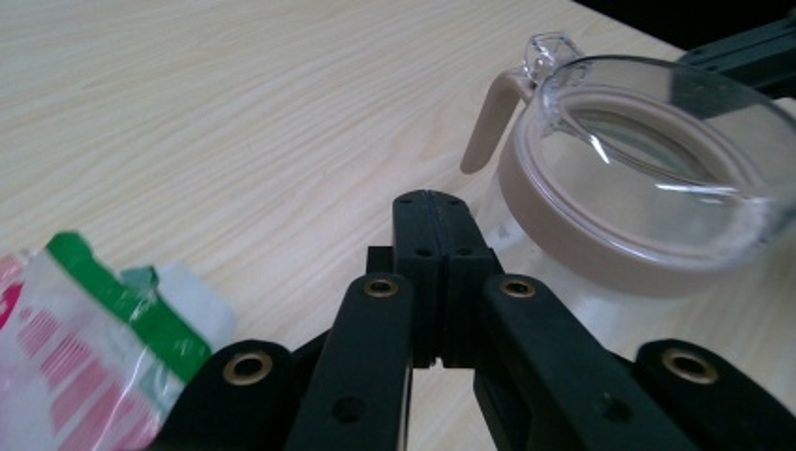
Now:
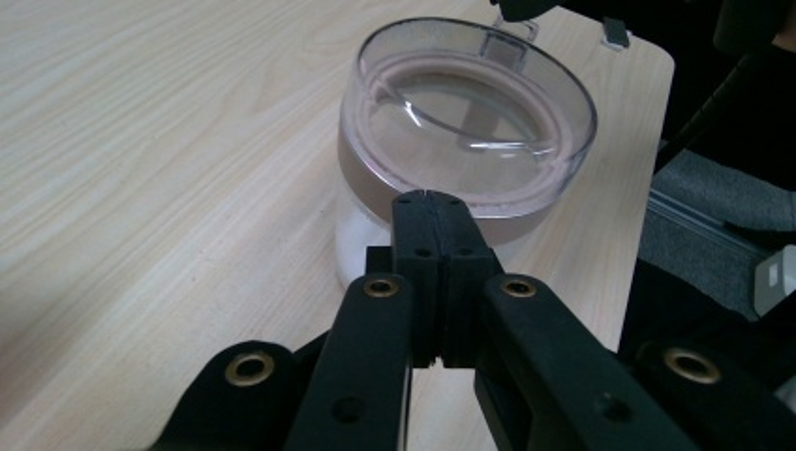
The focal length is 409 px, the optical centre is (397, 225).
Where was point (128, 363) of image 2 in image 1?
hidden
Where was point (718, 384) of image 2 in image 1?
on the gripper
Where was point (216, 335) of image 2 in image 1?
hidden
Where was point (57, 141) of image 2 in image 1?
[242, 163]
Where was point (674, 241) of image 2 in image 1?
out of view
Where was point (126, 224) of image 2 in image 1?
[295, 258]
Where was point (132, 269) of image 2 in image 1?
[296, 307]
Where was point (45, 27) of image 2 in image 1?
[245, 55]
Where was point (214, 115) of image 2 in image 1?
[383, 157]
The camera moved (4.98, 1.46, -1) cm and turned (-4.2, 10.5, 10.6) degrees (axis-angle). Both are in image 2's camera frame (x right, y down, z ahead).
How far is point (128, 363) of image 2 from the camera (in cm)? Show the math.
In image 1: hidden, so can't triangulate
Estimated depth ~ 16.4 cm
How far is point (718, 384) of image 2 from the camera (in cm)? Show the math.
In image 1: it moves with the camera, so can't triangulate
Estimated depth ~ 5.5 cm
